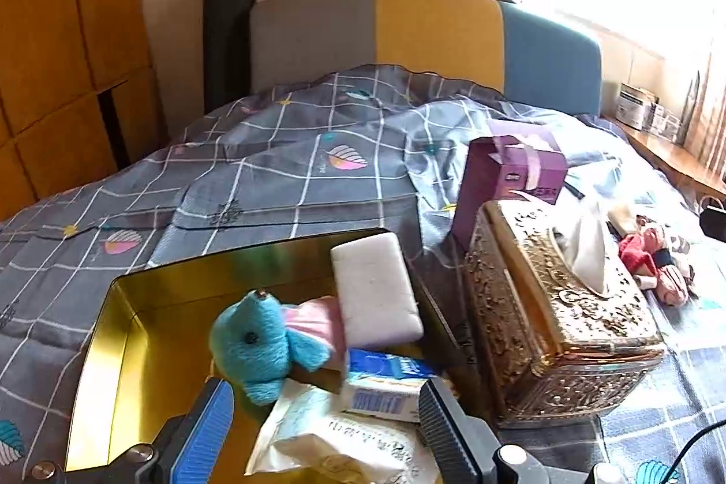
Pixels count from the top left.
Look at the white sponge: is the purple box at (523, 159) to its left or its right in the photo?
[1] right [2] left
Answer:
1
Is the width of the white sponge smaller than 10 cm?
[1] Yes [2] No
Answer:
1
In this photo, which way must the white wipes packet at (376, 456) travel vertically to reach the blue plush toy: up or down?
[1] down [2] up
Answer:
2
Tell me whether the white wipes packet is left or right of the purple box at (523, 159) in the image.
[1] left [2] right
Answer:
1
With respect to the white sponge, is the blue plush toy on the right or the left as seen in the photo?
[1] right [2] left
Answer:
2
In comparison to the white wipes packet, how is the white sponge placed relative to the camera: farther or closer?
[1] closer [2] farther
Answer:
2
